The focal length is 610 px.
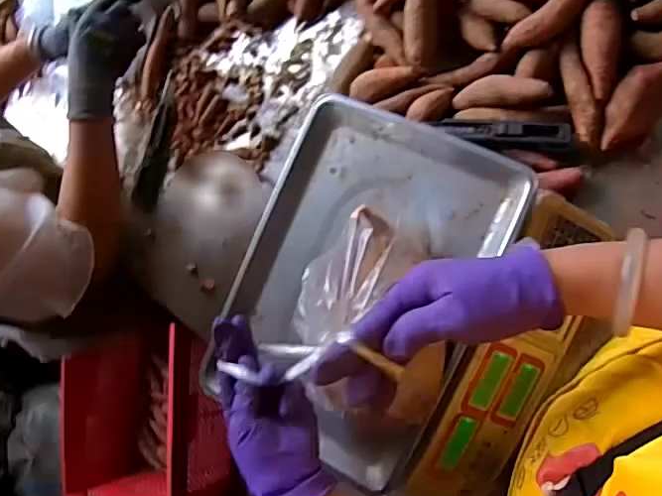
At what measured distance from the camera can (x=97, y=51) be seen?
0.663 metres

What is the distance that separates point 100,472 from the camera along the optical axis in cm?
174.0

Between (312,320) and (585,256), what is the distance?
0.740ft

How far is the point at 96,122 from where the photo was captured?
681mm

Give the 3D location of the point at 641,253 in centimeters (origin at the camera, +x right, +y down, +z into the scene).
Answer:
(19.0, 0.0, 34.0)

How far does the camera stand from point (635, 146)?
0.582m

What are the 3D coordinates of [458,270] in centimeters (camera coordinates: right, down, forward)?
(7.7, 1.3, 36.5)

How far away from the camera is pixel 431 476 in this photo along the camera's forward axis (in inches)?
22.58

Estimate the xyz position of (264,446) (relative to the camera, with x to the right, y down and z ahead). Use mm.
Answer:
(-53, 158, 469)

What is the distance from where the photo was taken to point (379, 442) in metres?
0.594

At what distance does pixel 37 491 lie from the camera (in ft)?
5.564

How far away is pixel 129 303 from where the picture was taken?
180.5 cm

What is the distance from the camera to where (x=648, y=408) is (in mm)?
353

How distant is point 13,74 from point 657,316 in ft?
2.816
